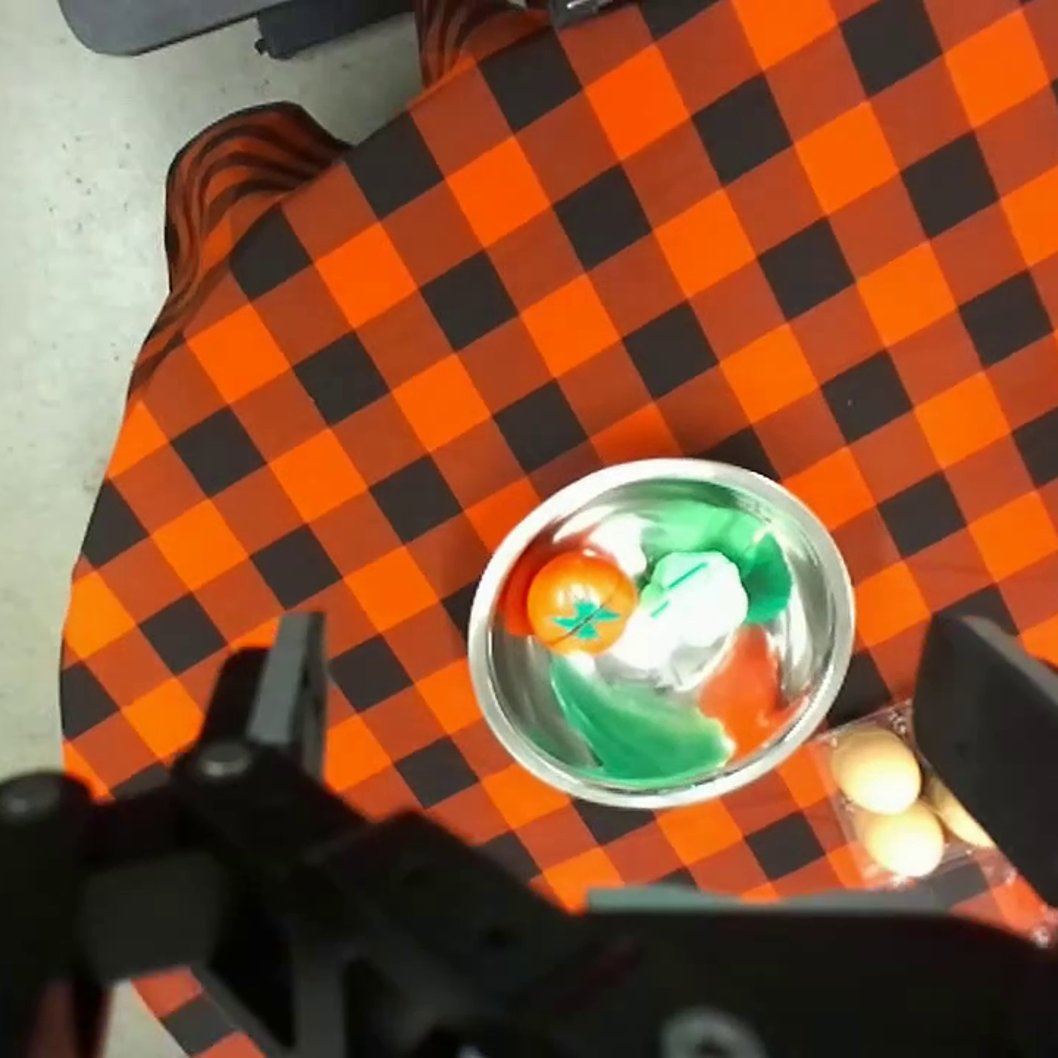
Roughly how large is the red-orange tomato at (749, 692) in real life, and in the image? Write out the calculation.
Physical size ≈ 4.7 cm
Edge pixels: (726, 660), (776, 727)
Size in pixels = √((776 - 726)² + (727 - 660)²) = 84 px
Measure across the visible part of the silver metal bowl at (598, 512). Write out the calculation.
Physical size ≈ 19.7 cm
Edge pixels: (469, 633), (853, 633)
Size in pixels = 853 - 469 = 384 px
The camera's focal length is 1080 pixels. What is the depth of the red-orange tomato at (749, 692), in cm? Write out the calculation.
Depth = focal length · physical size / size in pixels = 1080 · 4.7 / 84 = 60.4 cm
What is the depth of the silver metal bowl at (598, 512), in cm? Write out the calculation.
Depth = focal length · physical size / size in pixels = 1080 · 19.7 / 384 = 55.4 cm
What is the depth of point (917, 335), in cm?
59.4
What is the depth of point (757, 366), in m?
0.601
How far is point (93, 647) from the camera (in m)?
0.661
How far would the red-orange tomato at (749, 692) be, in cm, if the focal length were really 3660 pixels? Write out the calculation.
Depth = focal length · physical size / size in pixels = 3660 · 4.7 / 84 = 204.8 cm
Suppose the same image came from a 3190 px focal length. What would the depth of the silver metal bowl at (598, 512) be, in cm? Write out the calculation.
Depth = focal length · physical size / size in pixels = 3190 · 19.7 / 384 = 163.7 cm
